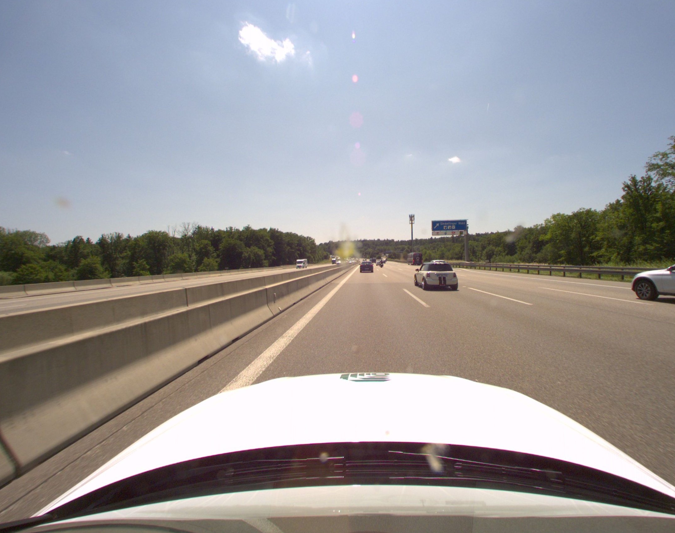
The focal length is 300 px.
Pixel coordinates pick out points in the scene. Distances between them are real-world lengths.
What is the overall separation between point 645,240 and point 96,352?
3028 inches

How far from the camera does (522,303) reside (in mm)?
9918

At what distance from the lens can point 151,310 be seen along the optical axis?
271 inches

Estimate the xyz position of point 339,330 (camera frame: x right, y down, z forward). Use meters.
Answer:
(0.07, 1.40, 6.80)

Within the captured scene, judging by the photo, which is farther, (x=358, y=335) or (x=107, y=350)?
(x=358, y=335)

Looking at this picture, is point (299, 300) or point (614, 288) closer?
point (299, 300)

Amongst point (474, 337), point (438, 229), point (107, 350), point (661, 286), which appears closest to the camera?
point (107, 350)

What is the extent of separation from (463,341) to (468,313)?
3075 mm

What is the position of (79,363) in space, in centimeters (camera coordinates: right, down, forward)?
(-241, 90, 307)

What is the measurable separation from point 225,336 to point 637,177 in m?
75.8

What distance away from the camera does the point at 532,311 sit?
8.37 meters

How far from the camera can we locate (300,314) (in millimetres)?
8907

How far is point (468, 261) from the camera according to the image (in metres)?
57.2

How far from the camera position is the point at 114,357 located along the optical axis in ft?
11.3

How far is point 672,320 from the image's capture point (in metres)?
6.73

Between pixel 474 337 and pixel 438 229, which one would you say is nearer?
pixel 474 337

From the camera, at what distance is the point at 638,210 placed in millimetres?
51390

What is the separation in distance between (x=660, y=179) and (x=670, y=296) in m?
56.2

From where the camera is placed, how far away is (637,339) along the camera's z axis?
5282 millimetres

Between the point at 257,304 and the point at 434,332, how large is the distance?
14.1ft

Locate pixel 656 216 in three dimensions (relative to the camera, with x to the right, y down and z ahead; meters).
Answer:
(56.49, -8.71, 48.83)

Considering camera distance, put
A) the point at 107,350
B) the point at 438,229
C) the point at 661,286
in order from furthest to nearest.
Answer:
1. the point at 438,229
2. the point at 661,286
3. the point at 107,350

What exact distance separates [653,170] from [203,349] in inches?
2684
